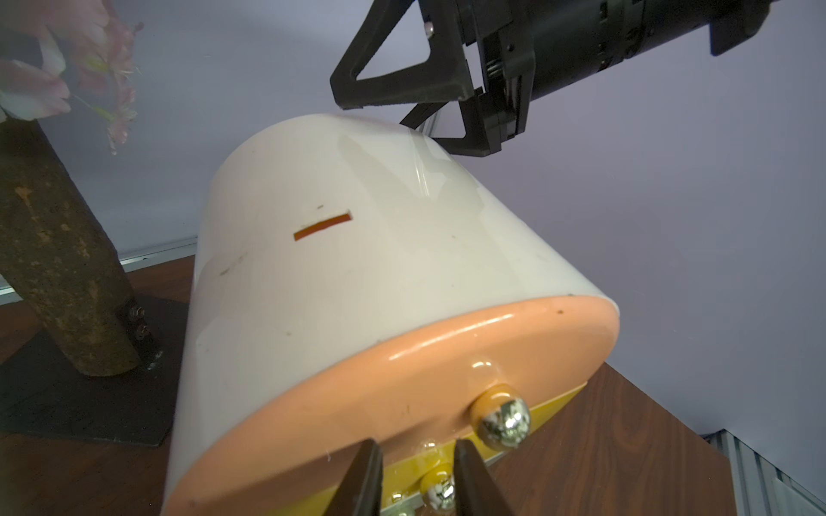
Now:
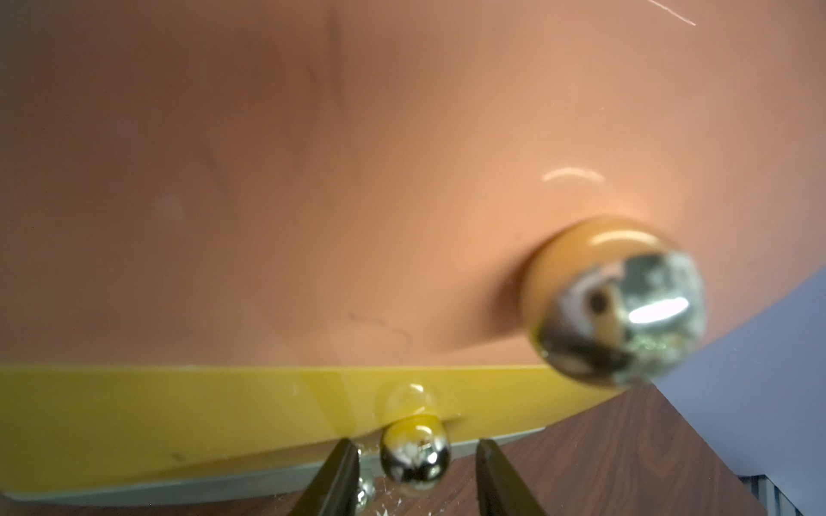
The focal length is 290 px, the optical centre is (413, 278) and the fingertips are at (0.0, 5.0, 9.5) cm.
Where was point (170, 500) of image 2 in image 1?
out of view
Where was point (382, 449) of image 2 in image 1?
[421, 491]
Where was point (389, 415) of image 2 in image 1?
[421, 471]
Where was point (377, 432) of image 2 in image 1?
[416, 483]
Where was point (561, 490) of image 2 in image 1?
[554, 483]
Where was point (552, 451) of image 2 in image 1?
[542, 452]
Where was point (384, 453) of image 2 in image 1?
[423, 493]
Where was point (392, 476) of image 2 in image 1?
[431, 506]
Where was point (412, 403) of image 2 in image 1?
[433, 459]
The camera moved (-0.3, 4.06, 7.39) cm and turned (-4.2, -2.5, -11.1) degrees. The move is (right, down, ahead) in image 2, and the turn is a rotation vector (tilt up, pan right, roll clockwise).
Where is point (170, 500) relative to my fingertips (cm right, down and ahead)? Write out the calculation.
Match in image 1: out of view, so can't triangulate
Depth ~ 9.3 cm
Right of the camera ~ -7.9 cm
Down from the camera ~ 6.7 cm
From the fingertips = (right, down, depth) - fingertips = (-7.9, 6.7, 9.3) - (0.0, 5.0, 9.5) = (-7.9, 1.7, -0.2) cm
If I closed now, would that point be between the fingertips? no
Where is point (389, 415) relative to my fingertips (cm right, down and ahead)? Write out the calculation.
Match in image 1: (421, 471)
Lens distortion: small, but non-square pixels can throw off triangulation
Depth ~ 9.5 cm
Right of the camera ~ -0.8 cm
Down from the camera ~ 4.2 cm
From the fingertips = (right, down, depth) - fingertips = (-0.8, 4.2, 9.5) - (0.0, 5.0, 9.5) = (-0.8, -0.8, 0.0) cm
If I closed now, would that point be between the fingertips? yes
